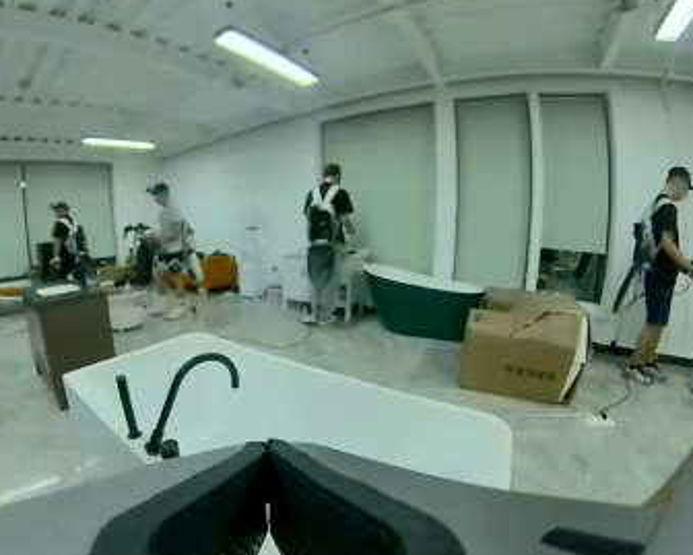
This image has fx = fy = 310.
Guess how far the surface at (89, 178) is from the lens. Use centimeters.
430.5
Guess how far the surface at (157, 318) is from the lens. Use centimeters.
319.4
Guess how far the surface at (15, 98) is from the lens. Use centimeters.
193.4
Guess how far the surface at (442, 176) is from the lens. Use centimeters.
350.8
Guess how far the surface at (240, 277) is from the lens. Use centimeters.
445.6
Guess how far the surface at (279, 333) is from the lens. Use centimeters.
307.9
